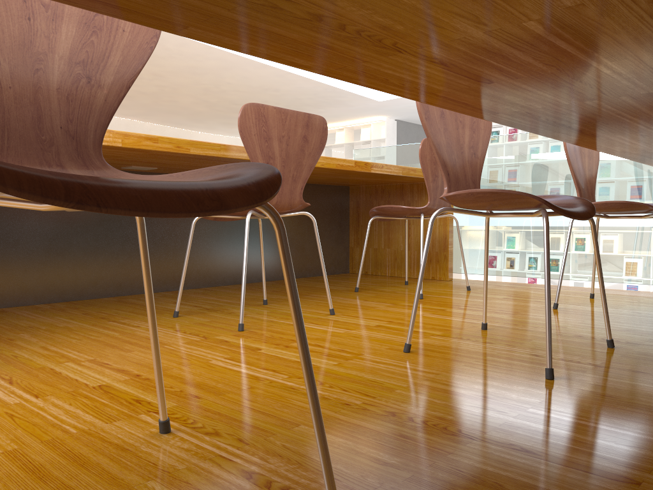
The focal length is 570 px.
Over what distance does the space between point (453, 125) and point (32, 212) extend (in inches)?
65.5

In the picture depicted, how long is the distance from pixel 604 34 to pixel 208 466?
75 cm

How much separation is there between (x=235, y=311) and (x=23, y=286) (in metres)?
0.86

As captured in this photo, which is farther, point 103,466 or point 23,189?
point 103,466

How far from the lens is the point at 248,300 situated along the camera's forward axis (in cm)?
236

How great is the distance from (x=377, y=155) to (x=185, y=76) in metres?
5.97

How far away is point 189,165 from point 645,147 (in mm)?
1628

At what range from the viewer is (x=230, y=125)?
11831 mm

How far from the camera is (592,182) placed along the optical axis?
90.5 inches

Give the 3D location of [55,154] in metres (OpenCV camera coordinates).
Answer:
(-0.34, -0.11, 0.71)

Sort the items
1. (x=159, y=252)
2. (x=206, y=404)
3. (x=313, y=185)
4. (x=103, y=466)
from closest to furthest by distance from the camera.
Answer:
(x=103, y=466), (x=206, y=404), (x=159, y=252), (x=313, y=185)

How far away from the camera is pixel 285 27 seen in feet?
2.18

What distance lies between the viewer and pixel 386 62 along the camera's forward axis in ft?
2.67

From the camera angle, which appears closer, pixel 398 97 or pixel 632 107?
pixel 632 107

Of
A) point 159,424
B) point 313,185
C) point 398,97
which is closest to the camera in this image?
point 159,424

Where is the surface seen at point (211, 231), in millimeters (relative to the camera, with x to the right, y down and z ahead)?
(-580, -66, 2851)

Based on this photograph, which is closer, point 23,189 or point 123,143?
point 23,189

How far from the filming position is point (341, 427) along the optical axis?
90 cm

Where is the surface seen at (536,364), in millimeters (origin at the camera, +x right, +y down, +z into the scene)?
(484, 276, 1304)

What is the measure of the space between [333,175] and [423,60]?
6.42 ft

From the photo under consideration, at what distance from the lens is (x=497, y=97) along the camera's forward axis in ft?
3.41

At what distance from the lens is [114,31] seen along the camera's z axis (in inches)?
31.0

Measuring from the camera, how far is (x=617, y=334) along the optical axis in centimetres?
165
